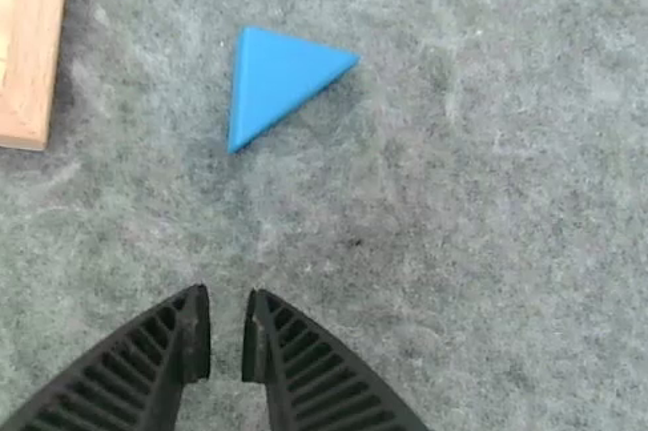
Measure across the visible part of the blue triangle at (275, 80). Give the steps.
Actual span ≈ 2.5 cm
Edge pixels: (241, 35), (296, 108)
Span in pixels = √((296 − 241)² + (108 − 35)²) = 91 px
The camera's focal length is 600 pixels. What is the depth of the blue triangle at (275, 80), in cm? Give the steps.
Distance from the camera = focal length × actual span ÷ span in pixels = 600 × 2.5 ÷ 91 = 16.5 cm
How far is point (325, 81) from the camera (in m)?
0.172
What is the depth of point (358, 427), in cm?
9.7
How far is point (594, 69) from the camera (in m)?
0.213
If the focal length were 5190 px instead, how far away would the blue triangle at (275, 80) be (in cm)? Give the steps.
Distance from the camera = focal length × actual span ÷ span in pixels = 5190 × 2.5 ÷ 91 = 142.6 cm
